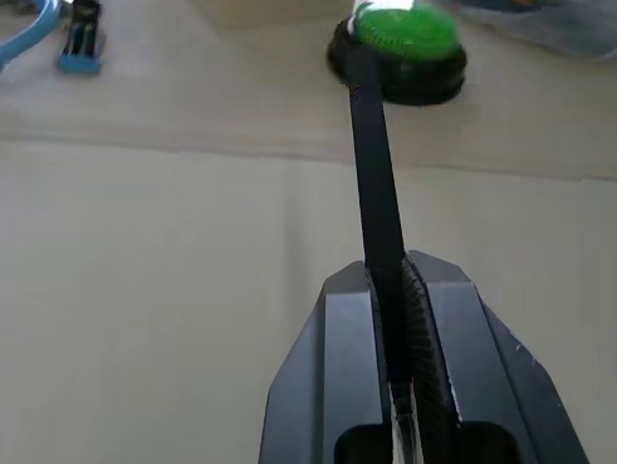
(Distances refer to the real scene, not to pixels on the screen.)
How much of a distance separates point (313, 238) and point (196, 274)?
0.046 metres

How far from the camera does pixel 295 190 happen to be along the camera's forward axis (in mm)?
210

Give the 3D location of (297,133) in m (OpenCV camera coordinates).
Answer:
(-0.005, -0.047, 0.237)

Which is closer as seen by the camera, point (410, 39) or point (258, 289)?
point (258, 289)

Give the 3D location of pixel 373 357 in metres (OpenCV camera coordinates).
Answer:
(0.009, 0.017, 0.067)

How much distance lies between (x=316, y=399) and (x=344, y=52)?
0.806 feet

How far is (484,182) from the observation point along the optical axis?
0.747 ft

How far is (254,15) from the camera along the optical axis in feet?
0.925

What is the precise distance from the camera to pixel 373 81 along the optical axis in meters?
0.120

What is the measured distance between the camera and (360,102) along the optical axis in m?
0.116

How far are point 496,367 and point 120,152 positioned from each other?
0.187 meters

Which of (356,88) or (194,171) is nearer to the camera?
(356,88)

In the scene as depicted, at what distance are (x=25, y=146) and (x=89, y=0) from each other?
0.327 feet

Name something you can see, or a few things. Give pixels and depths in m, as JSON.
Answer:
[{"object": "green button", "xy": [404, 32], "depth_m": 0.261}]

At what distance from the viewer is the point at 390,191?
0.104 meters

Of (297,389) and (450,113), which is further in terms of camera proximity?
(450,113)

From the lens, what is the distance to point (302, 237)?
0.193 meters

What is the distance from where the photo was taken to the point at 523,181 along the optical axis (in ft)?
0.759
